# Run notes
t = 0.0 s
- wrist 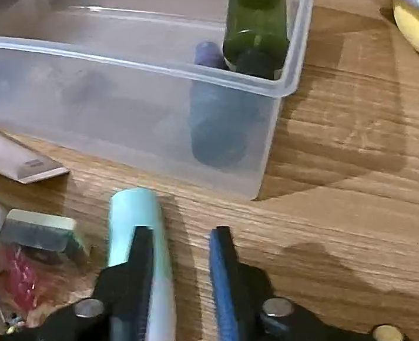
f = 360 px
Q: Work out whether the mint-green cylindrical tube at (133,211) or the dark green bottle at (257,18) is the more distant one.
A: dark green bottle
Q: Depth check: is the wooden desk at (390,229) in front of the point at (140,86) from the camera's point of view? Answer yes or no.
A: no
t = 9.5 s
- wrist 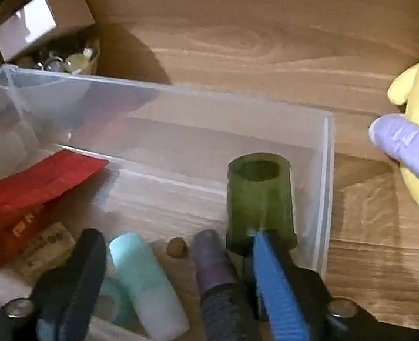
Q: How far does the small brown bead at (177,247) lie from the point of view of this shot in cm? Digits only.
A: 22.7
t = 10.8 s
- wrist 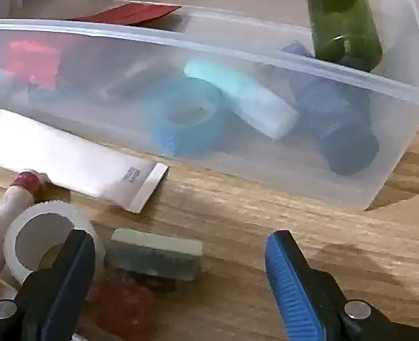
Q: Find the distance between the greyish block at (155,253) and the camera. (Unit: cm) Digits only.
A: 12.5
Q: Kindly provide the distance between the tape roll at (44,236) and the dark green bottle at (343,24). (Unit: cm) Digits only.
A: 19.2
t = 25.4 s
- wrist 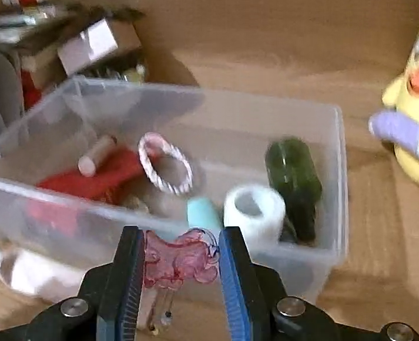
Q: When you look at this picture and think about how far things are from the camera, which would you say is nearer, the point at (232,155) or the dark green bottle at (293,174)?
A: dark green bottle at (293,174)
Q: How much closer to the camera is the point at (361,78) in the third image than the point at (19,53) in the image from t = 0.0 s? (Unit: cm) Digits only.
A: 3.2
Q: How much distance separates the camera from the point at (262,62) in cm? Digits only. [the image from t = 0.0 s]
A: 19.6
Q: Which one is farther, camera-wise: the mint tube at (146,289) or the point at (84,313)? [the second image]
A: mint tube at (146,289)
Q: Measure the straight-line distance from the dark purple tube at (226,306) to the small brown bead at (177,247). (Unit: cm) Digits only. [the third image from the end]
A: 6.4
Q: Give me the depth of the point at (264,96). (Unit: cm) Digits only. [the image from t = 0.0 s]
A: 11.6
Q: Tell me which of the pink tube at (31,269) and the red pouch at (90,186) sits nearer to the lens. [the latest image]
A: pink tube
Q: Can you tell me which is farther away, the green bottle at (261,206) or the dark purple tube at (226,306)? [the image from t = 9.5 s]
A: green bottle
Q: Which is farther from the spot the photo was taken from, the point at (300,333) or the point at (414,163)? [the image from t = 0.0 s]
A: point at (414,163)
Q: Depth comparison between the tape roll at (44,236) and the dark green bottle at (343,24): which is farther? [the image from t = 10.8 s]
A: dark green bottle
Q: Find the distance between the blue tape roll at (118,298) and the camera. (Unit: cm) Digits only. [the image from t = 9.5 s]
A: 19.0
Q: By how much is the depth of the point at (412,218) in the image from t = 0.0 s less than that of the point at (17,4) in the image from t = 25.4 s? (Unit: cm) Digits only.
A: 23.9
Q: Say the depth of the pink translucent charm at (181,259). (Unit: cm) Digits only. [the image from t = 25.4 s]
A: 13.2
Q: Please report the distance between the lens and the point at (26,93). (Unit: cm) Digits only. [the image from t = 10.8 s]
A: 17.7
